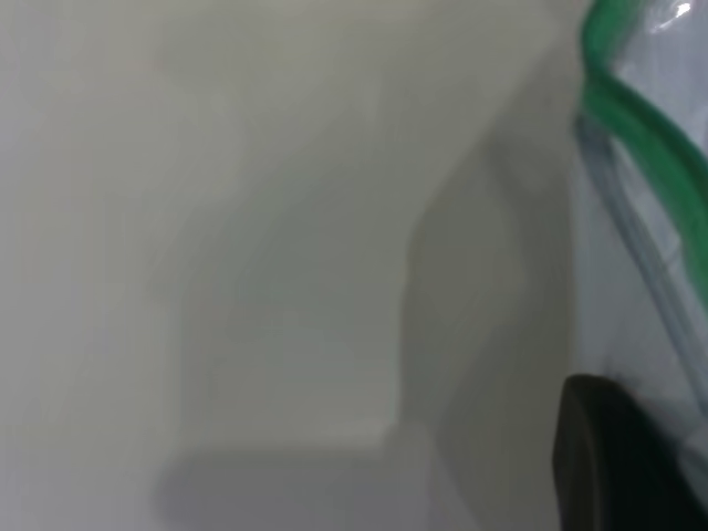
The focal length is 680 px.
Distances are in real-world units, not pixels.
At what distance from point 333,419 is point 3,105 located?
7.04 inches

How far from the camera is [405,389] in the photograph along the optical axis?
0.821 feet

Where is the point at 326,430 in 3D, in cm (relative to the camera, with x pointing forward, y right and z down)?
(24.4, -1.2, 5.7)

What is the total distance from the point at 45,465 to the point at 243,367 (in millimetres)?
73

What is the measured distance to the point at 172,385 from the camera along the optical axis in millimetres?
244

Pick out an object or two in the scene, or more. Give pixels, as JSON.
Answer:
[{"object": "green strip", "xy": [642, 123]}]

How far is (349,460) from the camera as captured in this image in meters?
0.242

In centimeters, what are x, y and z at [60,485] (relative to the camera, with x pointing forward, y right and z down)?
(23.2, -10.2, 7.2)

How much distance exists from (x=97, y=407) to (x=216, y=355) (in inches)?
1.72

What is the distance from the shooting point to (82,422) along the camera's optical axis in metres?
0.238

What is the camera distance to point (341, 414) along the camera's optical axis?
0.808 ft

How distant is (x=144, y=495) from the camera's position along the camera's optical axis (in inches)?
9.16

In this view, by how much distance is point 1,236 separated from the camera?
0.837 feet

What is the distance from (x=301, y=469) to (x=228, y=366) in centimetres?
4.5

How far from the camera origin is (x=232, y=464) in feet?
0.782
